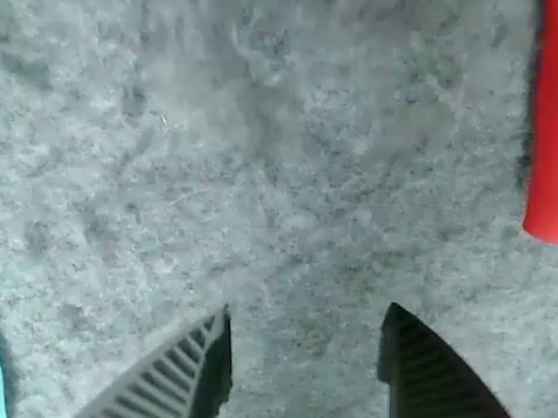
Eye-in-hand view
the spot at pixel (x=92, y=86) z distance from camera = 14 centimeters
farther of the spot at pixel (x=392, y=127) and the spot at pixel (x=0, y=316) = The spot at pixel (x=0, y=316)
depth reading for the spot at pixel (x=40, y=209) = 16 centimeters
depth to the spot at pixel (x=556, y=79) = 13 centimeters
